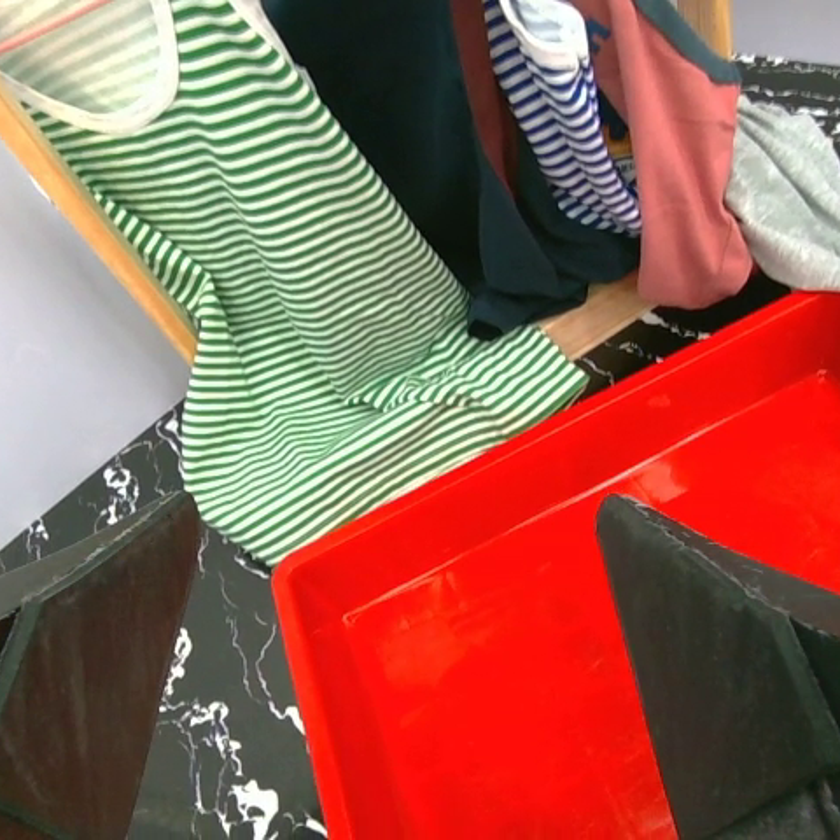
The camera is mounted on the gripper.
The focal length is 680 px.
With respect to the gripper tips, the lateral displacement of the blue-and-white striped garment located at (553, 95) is 2.9 inches to the right.
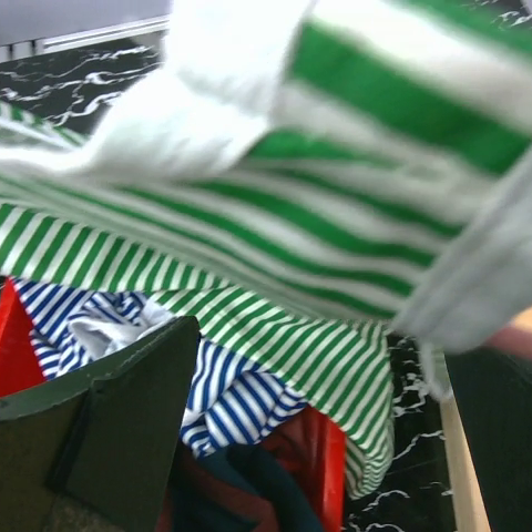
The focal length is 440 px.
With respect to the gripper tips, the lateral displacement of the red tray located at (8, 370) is 10.1 inches to the left.
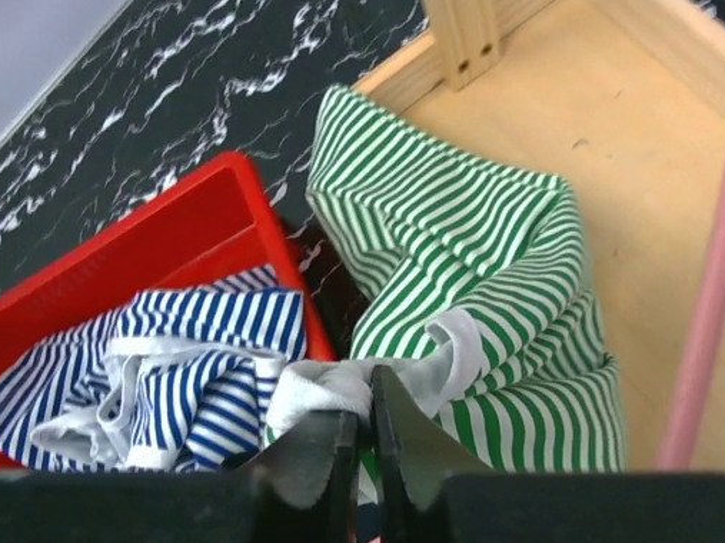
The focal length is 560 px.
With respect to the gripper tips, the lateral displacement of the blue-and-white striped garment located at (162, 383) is 5.0 inches to the left.
